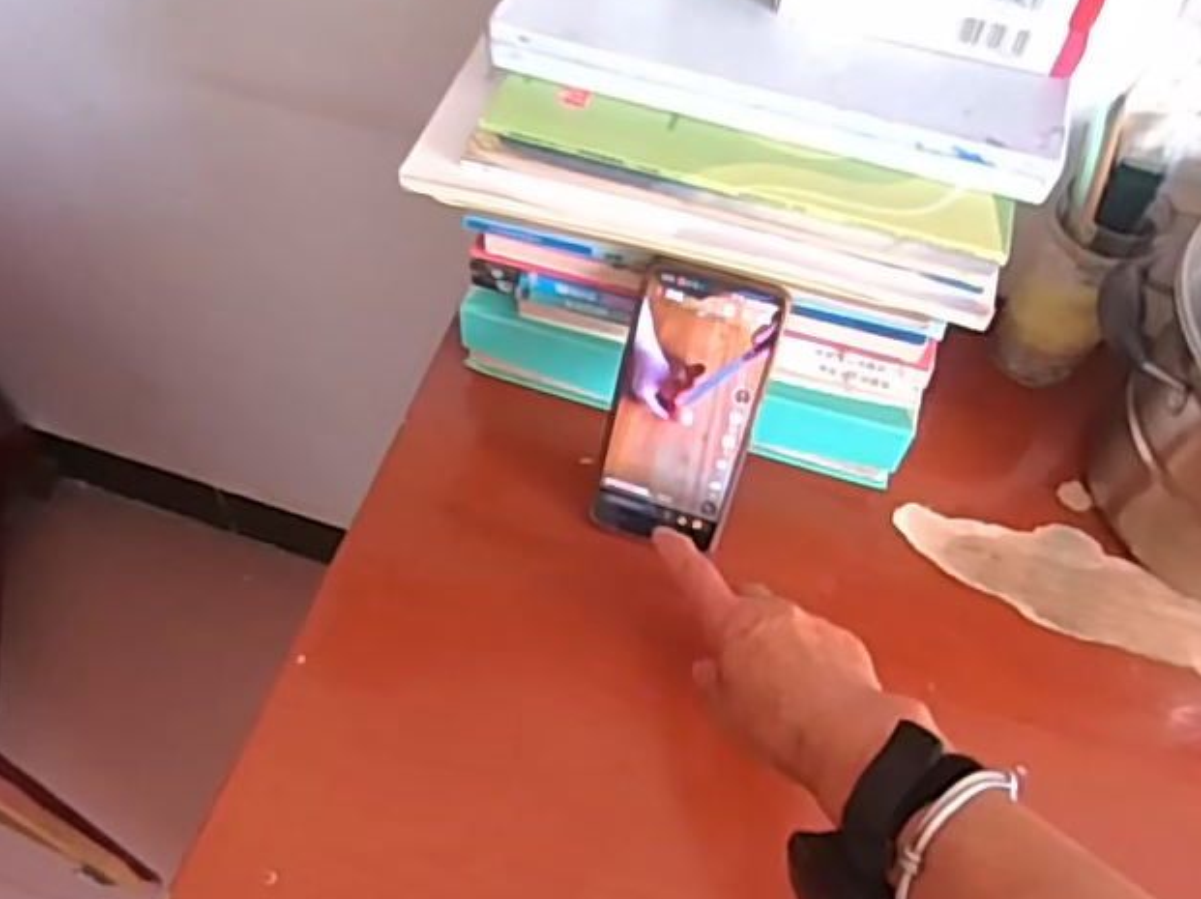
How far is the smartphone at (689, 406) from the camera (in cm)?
59.3
